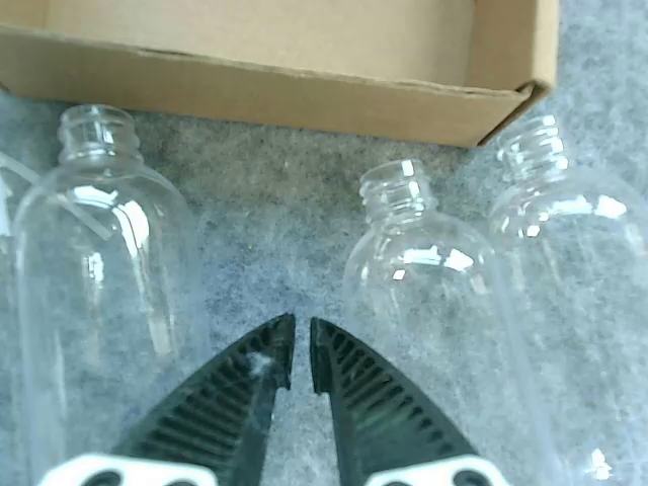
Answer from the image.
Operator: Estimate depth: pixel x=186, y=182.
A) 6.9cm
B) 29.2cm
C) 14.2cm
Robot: C
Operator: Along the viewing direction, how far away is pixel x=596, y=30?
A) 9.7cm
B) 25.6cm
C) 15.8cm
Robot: C
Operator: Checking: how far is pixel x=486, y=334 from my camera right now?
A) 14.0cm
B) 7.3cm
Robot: A
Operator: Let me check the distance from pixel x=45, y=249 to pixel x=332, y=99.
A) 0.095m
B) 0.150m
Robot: A
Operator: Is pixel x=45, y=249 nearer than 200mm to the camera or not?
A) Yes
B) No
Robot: A
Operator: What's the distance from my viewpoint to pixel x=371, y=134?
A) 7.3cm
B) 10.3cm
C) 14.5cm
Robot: C
